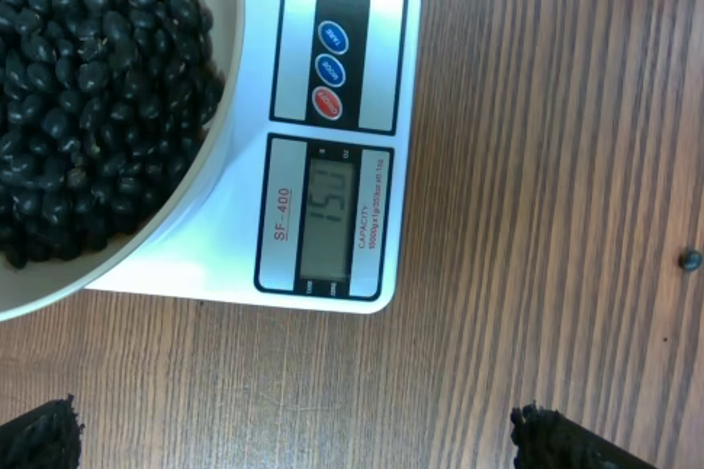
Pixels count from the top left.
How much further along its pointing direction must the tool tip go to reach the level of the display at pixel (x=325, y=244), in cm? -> Around 11.6 centimetres forward.
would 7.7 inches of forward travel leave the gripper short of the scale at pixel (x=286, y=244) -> no
